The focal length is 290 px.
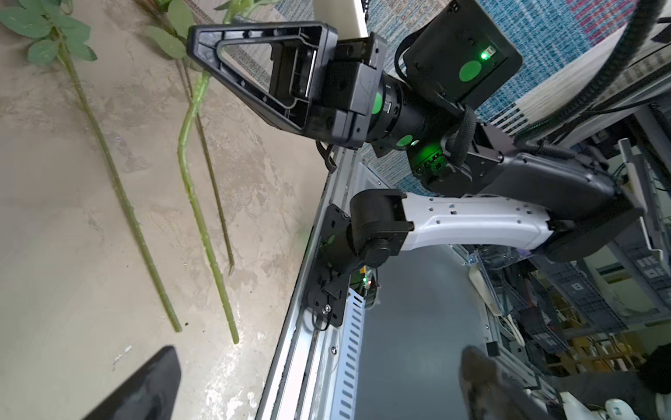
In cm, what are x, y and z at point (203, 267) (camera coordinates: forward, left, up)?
(33.4, 15.3, -6.1)

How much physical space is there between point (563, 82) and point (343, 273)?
0.515 m

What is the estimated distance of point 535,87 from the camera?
1.821 feet

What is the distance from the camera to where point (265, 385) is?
1.093 feet

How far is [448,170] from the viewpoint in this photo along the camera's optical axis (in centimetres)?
26.3

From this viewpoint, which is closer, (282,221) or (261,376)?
(261,376)

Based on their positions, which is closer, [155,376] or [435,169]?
[155,376]

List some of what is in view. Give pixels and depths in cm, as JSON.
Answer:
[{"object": "dark-green leafy stem", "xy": [115, 178], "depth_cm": 30.6}]

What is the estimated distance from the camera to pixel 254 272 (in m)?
0.377

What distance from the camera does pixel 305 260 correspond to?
1.463ft

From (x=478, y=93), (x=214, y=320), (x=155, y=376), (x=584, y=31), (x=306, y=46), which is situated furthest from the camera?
(x=584, y=31)

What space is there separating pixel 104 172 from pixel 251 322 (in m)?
0.224

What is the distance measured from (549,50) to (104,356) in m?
0.728

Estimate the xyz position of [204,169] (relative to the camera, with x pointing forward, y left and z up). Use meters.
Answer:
(0.392, 0.181, 0.053)

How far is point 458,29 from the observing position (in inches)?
8.19

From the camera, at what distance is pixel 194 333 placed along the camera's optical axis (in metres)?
0.299

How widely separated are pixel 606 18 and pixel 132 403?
70.9 cm

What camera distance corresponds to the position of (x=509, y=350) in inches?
29.31
